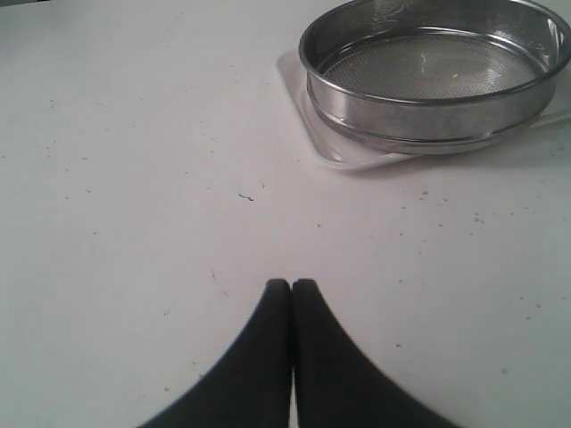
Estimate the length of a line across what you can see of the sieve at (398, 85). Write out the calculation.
True size ≈ 21.3 cm
Edges: (296, 85), (555, 85)
Size in the image = 555 - 296 = 259 px
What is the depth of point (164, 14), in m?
0.589
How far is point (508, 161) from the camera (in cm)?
32.8
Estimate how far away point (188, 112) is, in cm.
41.8
